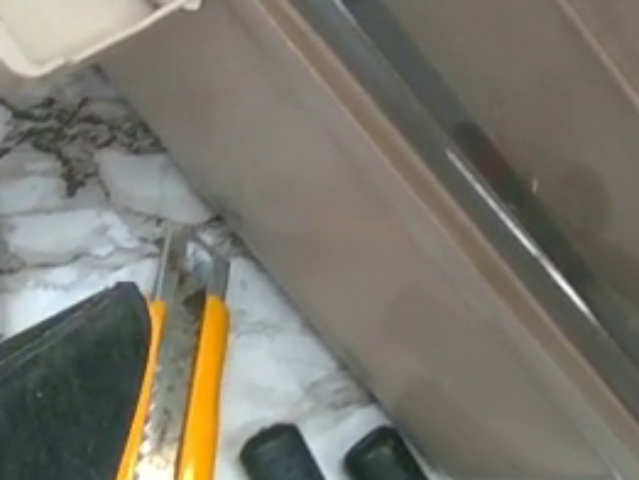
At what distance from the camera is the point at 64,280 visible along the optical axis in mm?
284

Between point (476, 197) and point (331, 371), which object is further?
point (331, 371)

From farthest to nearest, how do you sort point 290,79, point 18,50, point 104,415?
point 290,79 > point 18,50 > point 104,415

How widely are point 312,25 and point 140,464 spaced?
0.125 m

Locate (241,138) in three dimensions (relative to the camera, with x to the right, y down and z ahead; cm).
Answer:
(-2.1, -2.8, 26.5)

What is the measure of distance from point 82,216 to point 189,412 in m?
0.067

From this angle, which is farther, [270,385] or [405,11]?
[270,385]

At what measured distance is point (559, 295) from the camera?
0.203m

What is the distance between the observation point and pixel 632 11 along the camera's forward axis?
16.1cm

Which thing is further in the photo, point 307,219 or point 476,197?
point 307,219

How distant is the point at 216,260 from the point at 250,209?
0.020 meters

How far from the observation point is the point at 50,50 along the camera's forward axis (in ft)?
0.654

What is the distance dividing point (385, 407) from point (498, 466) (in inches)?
1.82

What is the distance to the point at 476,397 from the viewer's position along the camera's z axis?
25.6 centimetres

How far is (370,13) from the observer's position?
21.1cm

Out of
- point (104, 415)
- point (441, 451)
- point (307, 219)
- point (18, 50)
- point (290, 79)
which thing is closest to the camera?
point (104, 415)

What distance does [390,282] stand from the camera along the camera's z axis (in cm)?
25.0

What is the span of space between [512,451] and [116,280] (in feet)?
0.405

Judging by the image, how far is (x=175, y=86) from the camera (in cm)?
27.4

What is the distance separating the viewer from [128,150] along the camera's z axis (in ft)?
1.000

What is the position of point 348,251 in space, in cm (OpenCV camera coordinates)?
(0.8, 0.3, 25.6)

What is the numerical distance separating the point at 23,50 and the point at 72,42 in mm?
11

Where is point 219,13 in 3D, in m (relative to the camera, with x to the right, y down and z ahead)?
(-0.023, -0.053, 0.229)
